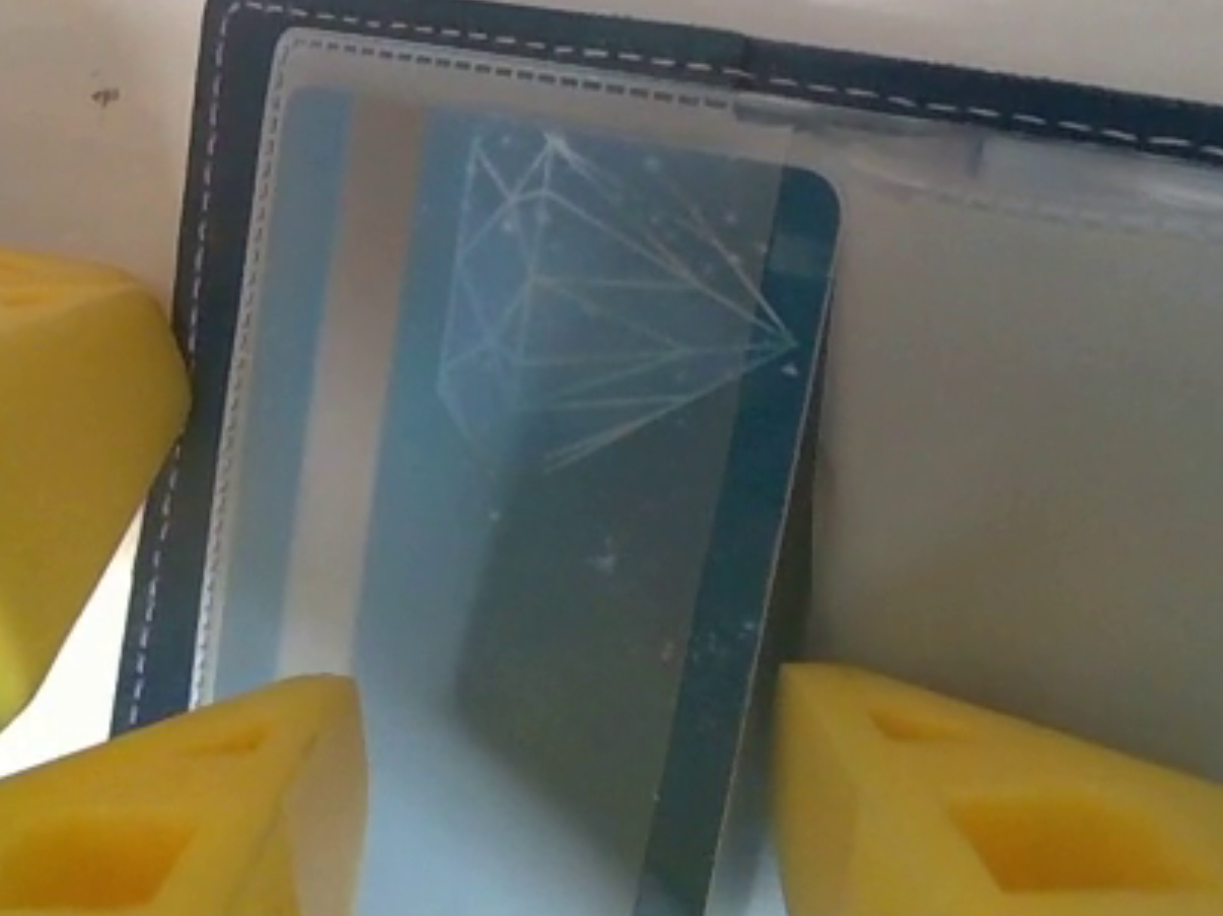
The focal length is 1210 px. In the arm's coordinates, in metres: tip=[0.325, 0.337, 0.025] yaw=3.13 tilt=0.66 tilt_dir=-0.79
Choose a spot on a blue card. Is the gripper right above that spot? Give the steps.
Blue card: at (606, 521)
Spot straight below the gripper: (603, 709)
Gap right in the picture ≈ 0.001 m
Gap up in the picture ≈ 0.015 m
Picture right, in the arm's axes = (cos(yaw), sin(yaw)) = (cos(3.13), sin(3.13)) = (-1.000, 0.012)
Picture up, in the arm's axes = (-sin(yaw), cos(yaw)) = (-0.012, -1.000)
Move = gap right · picture right + gap up · picture up = 0.001 · (-1.000, 0.012) + 0.015 · (-0.012, -1.000) = (-0.001, -0.015) m
Goal = tip + move = (0.325, 0.337) + (-0.001, -0.015) = (0.324, 0.322) m
Length of the move = √((-0.001)² + (-0.015)²) = 0.015 m
Lined up (within 0.02 m)? 0.015 < 0.02, so yes
